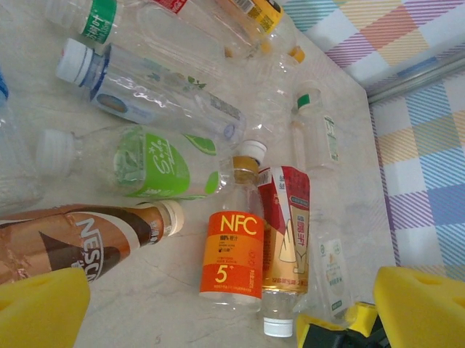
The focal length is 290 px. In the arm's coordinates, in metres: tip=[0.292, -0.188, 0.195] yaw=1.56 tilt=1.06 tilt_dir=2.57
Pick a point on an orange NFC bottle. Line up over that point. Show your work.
Orange NFC bottle: pixel (232, 254)
Where the gripper would land: (67, 286)
Offset right in the picture ≈ 0.119 m
Offset up in the picture ≈ 0.027 m
Picture right, in the arm's axes = (cos(yaw), sin(yaw)) = (cos(1.56), sin(1.56)) = (0.011, 1.000)
Picture up, in the arm's axes = (-sin(yaw), cos(yaw)) = (-1.000, 0.011)
Move = offset right × picture right + offset up × picture up = 0.119 × (0.011, 1.000) + 0.027 × (-1.000, 0.011) = (-0.026, 0.119) m
New position = tip + move = (0.292, -0.188) + (-0.026, 0.119) = (0.266, -0.069) m
Length of the move = √((-0.026)² + 0.119²) = 0.122 m
Lined up before moving (within 0.02 m)? 0.122 ≥ 0.02, so no
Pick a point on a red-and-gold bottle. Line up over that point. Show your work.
Red-and-gold bottle: pixel (287, 225)
Where the gripper would land: (67, 286)
Offset right in the picture ≈ 0.186 m
Offset up in the picture ≈ 0.061 m
Picture right, in the arm's axes = (cos(yaw), sin(yaw)) = (cos(1.56), sin(1.56)) = (0.011, 1.000)
Picture up, in the arm's axes = (-sin(yaw), cos(yaw)) = (-1.000, 0.011)
Move = offset right × picture right + offset up × picture up = 0.186 × (0.011, 1.000) + 0.061 × (-1.000, 0.011) = (-0.059, 0.187) m
New position = tip + move = (0.292, -0.188) + (-0.059, 0.187) = (0.233, -0.001) m
Length of the move = √((-0.059)² + 0.187²) = 0.196 m
Lined up before moving (within 0.02 m)? 0.196 ≥ 0.02, so no
